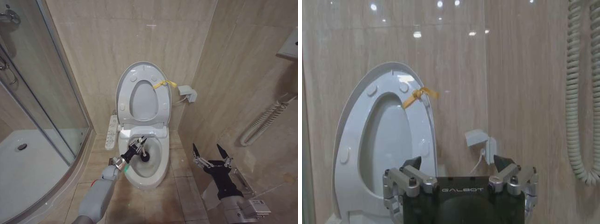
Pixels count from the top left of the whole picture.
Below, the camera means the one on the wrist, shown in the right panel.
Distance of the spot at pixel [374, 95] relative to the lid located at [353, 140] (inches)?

About 6.0 inches.

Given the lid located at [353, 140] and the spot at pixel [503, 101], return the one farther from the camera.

The spot at pixel [503, 101].

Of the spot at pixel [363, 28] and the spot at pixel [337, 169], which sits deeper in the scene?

The spot at pixel [363, 28].

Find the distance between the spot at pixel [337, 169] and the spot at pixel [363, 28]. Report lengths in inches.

About 24.8 inches.

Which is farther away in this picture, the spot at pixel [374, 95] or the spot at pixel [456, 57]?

The spot at pixel [456, 57].

